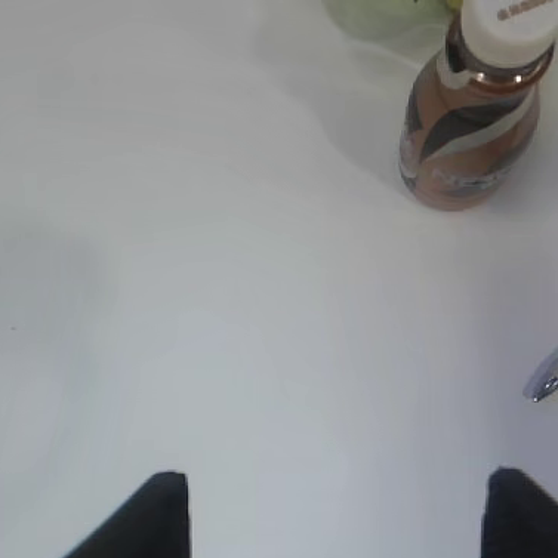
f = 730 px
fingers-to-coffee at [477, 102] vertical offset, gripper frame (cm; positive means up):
5.5
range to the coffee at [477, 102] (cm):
26.8
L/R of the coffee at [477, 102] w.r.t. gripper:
right
